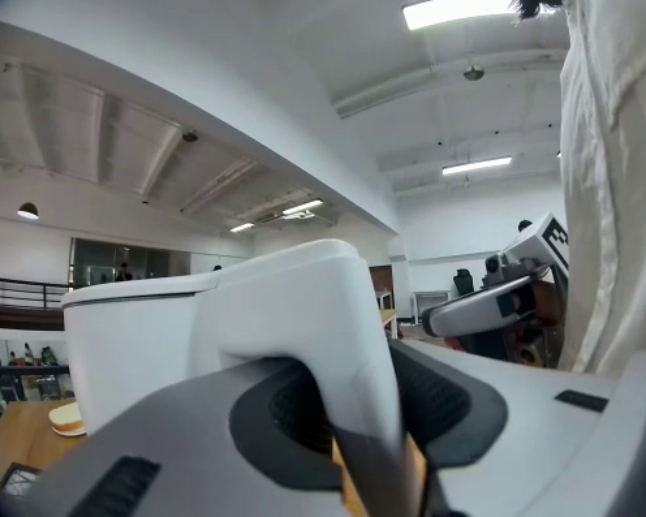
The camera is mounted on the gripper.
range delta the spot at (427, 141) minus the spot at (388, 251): -5.4 feet
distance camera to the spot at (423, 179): 12.6 feet
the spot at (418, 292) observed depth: 13.2 feet
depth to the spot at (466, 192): 11.8 feet
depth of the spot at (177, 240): 17.6 feet
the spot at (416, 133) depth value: 8.8 feet
